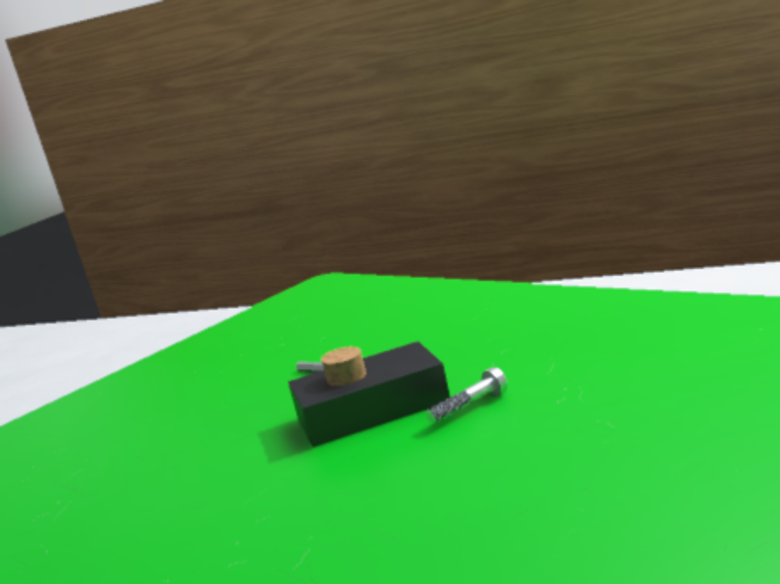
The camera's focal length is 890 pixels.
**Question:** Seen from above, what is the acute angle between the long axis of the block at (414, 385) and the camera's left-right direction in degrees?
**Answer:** Approx. 16 degrees

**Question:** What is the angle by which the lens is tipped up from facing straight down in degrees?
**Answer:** Approx. 73 degrees

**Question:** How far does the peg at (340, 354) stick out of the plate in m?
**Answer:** Approx. 0.013 meters

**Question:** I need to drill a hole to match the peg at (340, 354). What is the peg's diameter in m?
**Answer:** Approx. 0.021 meters

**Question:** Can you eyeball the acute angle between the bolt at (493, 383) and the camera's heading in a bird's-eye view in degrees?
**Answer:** Approx. 57 degrees

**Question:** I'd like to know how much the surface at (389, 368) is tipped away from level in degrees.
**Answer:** Approx. 1 degree

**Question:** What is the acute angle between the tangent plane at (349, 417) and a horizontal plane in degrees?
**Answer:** Approx. 90 degrees

